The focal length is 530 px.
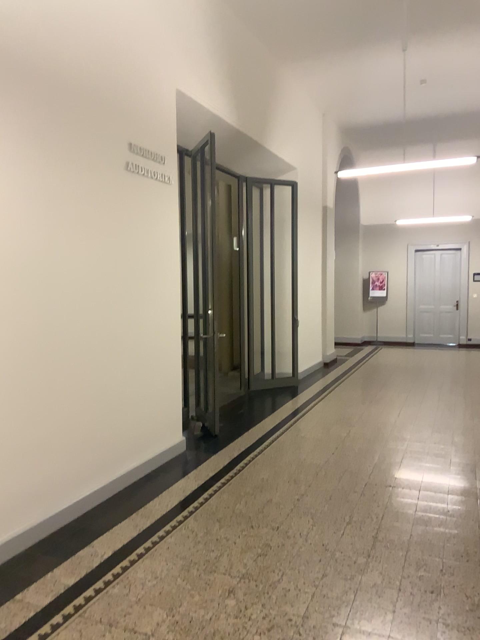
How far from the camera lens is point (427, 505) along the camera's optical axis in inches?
150

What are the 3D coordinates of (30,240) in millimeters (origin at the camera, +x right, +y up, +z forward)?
(-1274, 445, 3244)

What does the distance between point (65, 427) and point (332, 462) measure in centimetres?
232

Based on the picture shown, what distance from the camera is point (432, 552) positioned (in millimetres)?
3146

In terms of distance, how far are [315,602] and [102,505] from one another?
1.86 m

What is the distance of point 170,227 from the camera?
481 cm

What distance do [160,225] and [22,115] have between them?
1651 millimetres

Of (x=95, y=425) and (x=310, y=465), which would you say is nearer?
(x=95, y=425)

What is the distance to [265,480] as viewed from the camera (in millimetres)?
4297

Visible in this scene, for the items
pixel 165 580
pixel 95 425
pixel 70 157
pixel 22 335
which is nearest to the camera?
pixel 165 580

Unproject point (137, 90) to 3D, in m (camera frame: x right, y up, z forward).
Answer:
(-0.83, 1.82, 4.35)

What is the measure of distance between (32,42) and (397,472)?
4108mm

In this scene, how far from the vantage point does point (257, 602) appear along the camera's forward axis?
267 centimetres

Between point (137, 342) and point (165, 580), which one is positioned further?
point (137, 342)

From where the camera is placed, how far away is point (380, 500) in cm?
389

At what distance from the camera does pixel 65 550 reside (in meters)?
3.22

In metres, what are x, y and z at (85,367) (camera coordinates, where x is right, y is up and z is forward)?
(-1.09, -0.39, 3.78)

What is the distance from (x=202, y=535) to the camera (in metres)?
3.39

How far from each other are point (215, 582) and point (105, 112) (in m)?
3.24

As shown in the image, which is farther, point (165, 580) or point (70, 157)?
point (70, 157)

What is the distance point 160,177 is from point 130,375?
1737mm

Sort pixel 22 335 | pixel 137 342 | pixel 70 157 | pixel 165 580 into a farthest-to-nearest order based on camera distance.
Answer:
pixel 137 342 → pixel 70 157 → pixel 22 335 → pixel 165 580

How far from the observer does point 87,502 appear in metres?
3.83
